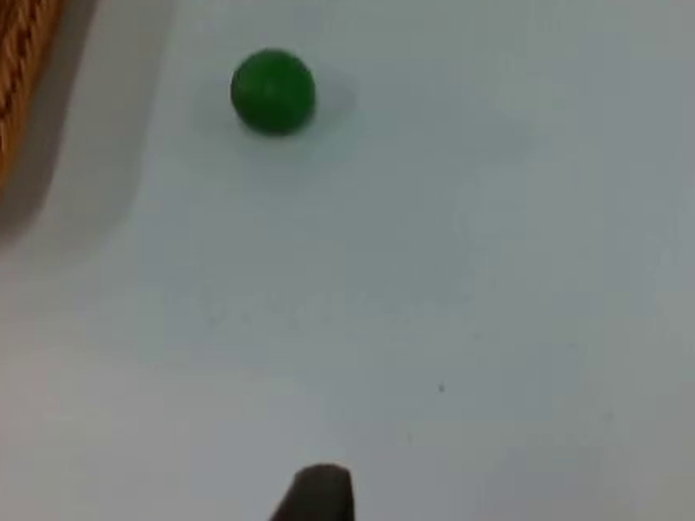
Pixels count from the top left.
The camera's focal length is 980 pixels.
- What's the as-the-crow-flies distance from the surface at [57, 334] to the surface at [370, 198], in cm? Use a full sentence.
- Between the surface at [57, 334] and the surface at [370, 198], the distance is 16.5 centimetres.
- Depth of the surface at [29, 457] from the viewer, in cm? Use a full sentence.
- The distance between the lens and the surface at [29, 457] is 43.5 centimetres.
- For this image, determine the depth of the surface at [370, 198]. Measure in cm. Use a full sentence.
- In this image, the depth of the surface at [370, 198] is roughly 50.4 centimetres.
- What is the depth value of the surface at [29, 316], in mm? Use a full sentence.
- Relative to the camera, the surface at [29, 316] sits at a depth of 478 millimetres.
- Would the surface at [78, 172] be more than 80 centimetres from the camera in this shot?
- Nope.
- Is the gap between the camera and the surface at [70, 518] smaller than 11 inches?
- Nope.
